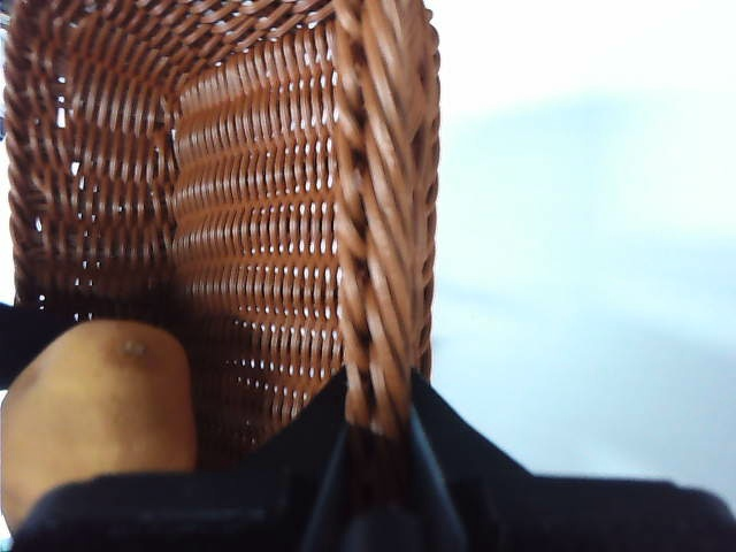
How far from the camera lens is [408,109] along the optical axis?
104 millimetres

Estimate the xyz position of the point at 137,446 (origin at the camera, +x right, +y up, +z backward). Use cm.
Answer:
(-7.7, -5.6, -16.8)

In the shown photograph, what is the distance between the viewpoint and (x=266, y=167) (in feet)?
0.670

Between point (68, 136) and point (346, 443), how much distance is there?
0.199 m

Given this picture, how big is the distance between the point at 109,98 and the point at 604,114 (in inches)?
10.63

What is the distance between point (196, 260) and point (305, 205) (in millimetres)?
67

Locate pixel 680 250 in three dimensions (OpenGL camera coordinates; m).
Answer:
(0.158, 0.013, -0.272)

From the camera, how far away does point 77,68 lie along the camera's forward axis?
21.9cm

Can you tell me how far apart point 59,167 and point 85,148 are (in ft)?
0.044

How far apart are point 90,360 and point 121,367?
0.033ft

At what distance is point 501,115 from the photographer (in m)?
0.349

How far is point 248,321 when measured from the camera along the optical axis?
0.673ft

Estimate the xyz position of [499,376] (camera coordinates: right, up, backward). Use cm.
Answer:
(7.0, -5.9, -29.8)

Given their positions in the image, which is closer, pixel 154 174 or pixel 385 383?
pixel 385 383

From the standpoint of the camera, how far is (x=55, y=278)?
0.220 m

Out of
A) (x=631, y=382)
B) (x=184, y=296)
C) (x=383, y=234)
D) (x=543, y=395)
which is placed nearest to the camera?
(x=383, y=234)

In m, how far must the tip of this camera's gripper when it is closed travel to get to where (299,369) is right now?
0.062

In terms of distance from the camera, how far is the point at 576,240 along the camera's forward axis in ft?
0.983

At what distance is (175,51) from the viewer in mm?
222

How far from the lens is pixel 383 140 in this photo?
10.1 cm

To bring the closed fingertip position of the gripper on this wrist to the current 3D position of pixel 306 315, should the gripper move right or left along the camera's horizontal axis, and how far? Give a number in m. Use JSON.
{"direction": "left", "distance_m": 0.025}

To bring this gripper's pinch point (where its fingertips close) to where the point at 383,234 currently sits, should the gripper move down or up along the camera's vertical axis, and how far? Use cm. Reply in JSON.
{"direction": "up", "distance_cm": 3.4}

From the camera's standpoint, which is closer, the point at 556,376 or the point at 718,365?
the point at 718,365

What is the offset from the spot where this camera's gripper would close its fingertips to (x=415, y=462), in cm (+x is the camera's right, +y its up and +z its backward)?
(0.7, -0.9, 3.8)

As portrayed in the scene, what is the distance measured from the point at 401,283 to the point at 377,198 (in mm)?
17

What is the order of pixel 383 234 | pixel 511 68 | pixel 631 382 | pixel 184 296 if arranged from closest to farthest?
pixel 383 234, pixel 184 296, pixel 631 382, pixel 511 68

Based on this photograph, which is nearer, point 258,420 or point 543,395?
point 258,420
